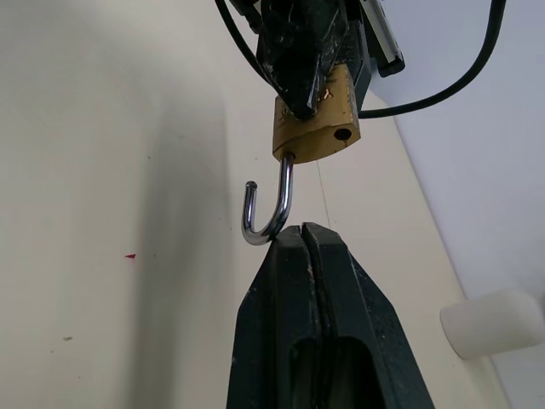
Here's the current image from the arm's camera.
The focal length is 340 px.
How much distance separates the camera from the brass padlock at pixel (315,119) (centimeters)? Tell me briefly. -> The distance from the camera to the brass padlock at pixel (315,119) is 10.6 cm.
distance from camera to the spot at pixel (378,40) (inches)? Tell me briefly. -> The camera sees the spot at pixel (378,40) at a depth of 5.5 in.
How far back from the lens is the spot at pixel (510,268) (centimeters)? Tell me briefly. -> Along the camera's viewing axis, the spot at pixel (510,268) is 56.1 cm out.
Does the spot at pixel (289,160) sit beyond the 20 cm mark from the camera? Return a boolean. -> false
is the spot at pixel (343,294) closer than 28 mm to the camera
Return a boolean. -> false
